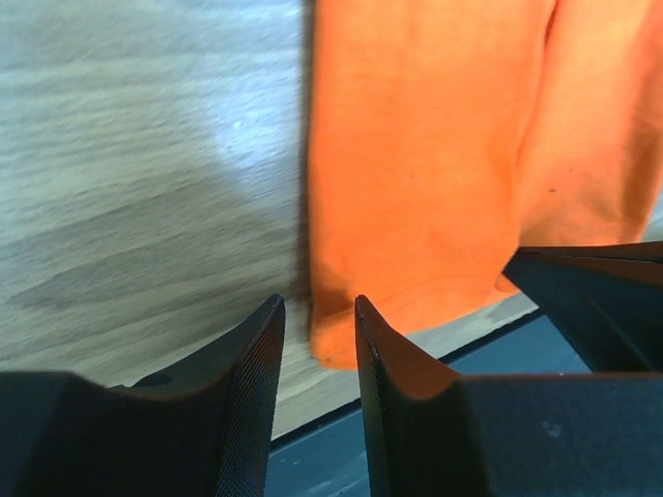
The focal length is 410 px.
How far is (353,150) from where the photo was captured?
0.448 ft

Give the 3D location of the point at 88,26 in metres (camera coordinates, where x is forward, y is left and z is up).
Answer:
(0.092, 0.056, 0.052)

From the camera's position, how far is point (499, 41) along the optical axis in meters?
0.146

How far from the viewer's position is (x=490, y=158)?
0.167 metres

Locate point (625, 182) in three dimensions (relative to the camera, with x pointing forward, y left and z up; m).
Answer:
(0.226, -0.164, 0.040)

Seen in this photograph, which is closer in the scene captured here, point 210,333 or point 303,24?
point 303,24

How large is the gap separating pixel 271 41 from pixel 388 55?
0.038 meters

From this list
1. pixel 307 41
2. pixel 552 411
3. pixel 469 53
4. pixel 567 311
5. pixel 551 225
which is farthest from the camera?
pixel 551 225

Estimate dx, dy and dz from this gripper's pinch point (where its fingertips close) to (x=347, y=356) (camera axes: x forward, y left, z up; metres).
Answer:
(0.029, -0.012, -0.027)

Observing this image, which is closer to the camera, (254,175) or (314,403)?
(254,175)

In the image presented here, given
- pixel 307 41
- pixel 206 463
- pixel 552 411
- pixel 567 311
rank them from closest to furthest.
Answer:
pixel 552 411
pixel 206 463
pixel 307 41
pixel 567 311

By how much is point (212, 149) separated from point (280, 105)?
2.4 centimetres

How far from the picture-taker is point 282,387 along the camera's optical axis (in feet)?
0.589

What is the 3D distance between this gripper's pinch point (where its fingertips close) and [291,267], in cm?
1.7

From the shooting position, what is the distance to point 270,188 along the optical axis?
0.133 m

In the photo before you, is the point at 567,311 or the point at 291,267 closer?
the point at 291,267

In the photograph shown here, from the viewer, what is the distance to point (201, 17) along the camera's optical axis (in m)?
0.101

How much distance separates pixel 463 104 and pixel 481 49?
0.063 feet

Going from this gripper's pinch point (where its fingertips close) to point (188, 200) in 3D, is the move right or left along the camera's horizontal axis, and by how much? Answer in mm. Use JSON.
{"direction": "left", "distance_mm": 37}

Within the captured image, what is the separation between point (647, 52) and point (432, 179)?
0.425 ft

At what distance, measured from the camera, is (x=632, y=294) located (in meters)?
0.149

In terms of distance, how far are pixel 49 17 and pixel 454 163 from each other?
13.2cm

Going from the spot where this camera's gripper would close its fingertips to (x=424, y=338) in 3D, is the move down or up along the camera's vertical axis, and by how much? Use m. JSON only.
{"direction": "down", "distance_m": 0.026}

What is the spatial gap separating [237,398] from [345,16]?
0.106m

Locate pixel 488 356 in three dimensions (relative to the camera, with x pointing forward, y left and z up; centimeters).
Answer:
(25.9, -9.9, -6.6)

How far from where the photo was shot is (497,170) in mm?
171

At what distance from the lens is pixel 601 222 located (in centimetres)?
23.2
